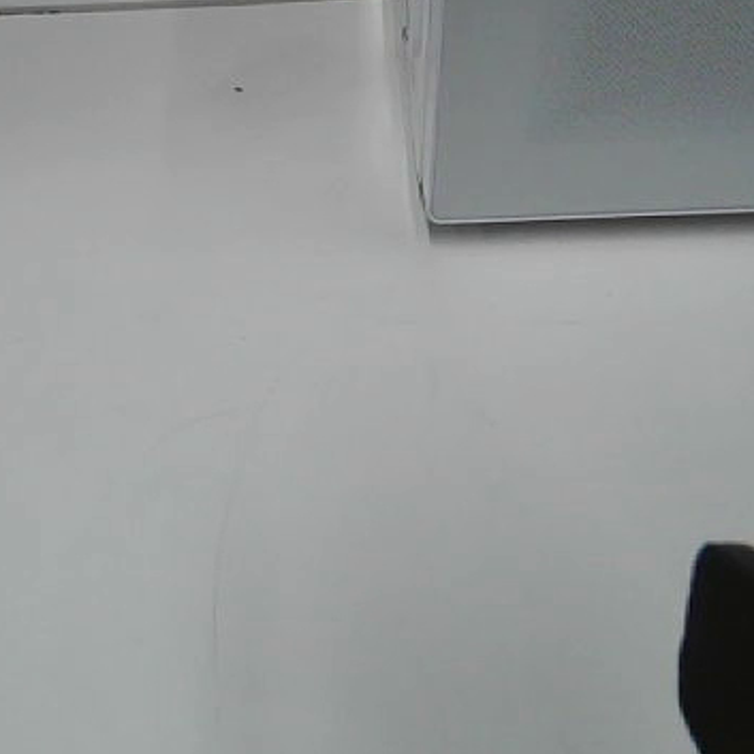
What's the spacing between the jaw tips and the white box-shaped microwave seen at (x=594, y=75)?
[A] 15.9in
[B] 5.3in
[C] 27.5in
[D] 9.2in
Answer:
A
